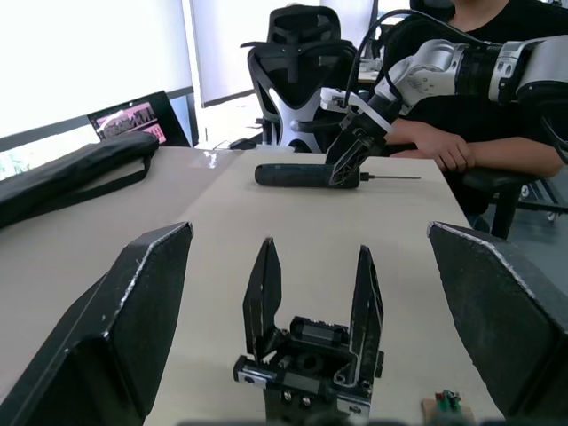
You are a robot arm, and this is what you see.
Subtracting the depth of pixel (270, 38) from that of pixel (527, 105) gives -938 mm.
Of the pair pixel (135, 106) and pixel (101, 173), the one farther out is pixel (135, 106).
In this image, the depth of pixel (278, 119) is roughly 1513 mm.
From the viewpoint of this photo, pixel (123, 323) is 62 mm away.
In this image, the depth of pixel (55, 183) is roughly 542 mm.
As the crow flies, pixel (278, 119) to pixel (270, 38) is 331 mm.
